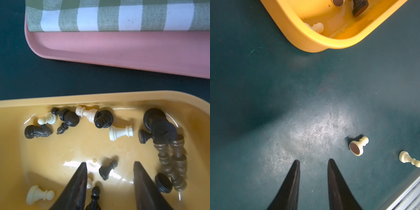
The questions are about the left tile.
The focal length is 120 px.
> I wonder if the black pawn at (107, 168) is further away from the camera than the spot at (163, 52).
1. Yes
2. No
1
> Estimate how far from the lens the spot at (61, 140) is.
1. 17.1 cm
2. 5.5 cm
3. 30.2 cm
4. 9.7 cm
1
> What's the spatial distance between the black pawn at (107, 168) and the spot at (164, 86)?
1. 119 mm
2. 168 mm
1
